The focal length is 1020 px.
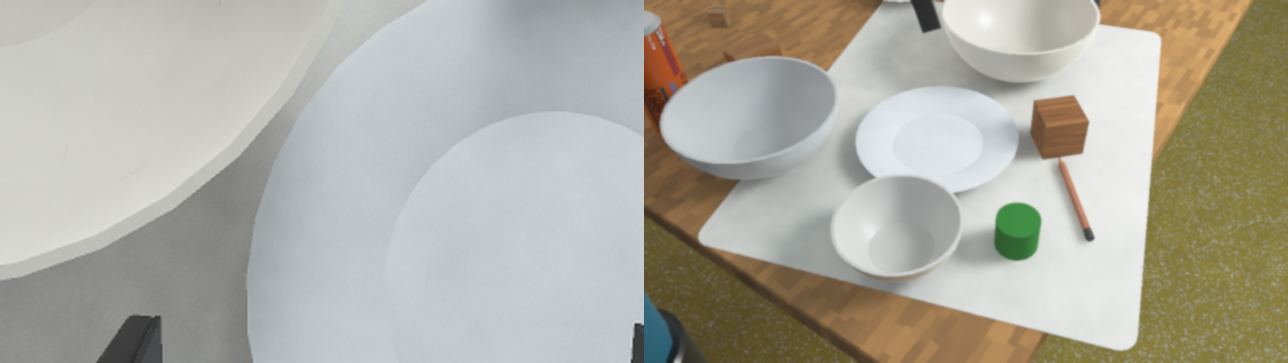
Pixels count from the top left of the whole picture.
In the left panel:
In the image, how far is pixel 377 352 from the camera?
0.930 feet

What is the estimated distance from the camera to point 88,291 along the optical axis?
282 mm

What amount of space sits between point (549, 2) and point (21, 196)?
14.8 centimetres

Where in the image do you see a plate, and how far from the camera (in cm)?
(550, 233), 29.1 cm

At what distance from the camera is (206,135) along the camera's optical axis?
23.4cm

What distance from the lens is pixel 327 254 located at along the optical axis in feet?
0.909

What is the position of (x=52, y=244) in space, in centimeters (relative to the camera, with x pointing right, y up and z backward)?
(-5.6, -1.3, -21.4)

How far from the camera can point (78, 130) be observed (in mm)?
262

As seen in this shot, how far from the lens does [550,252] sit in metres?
0.291

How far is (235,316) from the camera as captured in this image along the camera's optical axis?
0.286m

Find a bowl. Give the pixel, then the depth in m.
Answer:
(19, 19), 0.275 m

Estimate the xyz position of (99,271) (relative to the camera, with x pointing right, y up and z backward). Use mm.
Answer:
(-61, -24, -282)

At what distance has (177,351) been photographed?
28.4 cm
